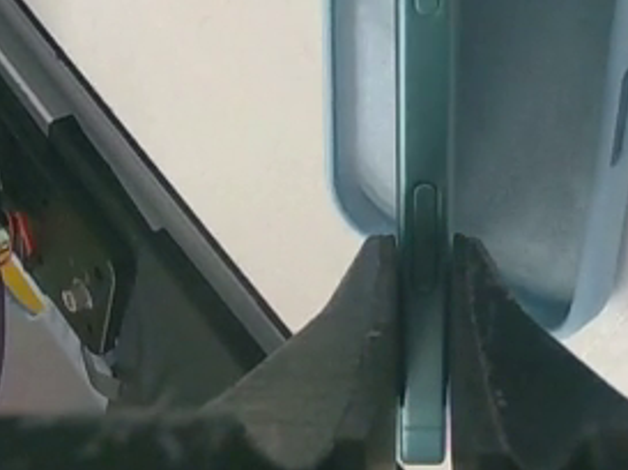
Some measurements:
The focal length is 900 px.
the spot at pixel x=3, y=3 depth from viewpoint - 36 cm
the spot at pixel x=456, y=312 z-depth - 11 cm
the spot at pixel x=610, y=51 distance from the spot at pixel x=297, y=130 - 10 cm
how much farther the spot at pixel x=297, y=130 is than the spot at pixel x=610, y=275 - 6 cm
